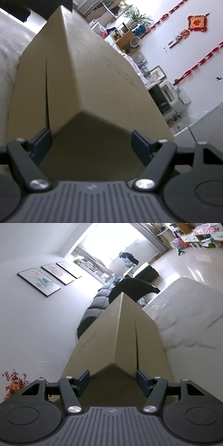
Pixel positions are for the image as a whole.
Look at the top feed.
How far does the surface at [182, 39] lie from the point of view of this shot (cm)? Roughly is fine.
263cm.
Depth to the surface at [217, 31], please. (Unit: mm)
2235mm.
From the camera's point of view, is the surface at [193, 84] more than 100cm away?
Yep.
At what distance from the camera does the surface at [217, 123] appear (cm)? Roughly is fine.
143cm.
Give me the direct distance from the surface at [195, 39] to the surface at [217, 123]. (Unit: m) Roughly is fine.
1.64m.
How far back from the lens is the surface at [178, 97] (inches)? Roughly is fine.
83in.
